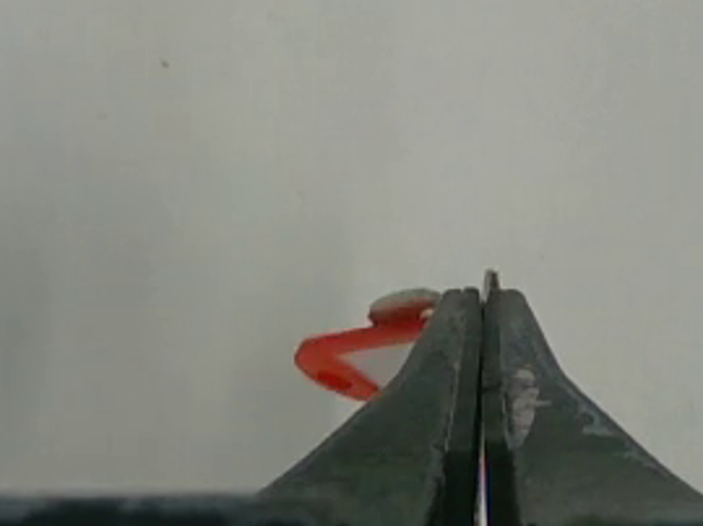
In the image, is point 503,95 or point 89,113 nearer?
point 89,113

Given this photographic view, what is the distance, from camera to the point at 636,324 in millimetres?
325

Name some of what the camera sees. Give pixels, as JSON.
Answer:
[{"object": "red key", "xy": [347, 352]}]

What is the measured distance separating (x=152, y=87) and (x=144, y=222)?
38mm

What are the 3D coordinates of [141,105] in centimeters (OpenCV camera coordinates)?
(-5.4, -4.1, 27.1)

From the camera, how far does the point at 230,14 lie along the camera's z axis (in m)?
0.291

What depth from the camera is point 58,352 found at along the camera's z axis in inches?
9.67

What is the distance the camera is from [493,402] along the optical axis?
102mm

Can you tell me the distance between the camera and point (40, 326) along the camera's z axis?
0.806ft

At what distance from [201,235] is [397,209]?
0.194ft

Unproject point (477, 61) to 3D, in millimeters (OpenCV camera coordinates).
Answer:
(41, -66, 326)

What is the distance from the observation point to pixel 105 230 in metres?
0.258

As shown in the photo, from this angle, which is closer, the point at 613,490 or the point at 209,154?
the point at 613,490

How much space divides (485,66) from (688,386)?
0.125 m

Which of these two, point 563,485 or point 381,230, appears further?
point 381,230

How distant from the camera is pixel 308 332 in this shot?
0.273m

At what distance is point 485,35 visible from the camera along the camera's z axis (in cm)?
33.1

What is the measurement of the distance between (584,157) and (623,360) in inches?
2.73
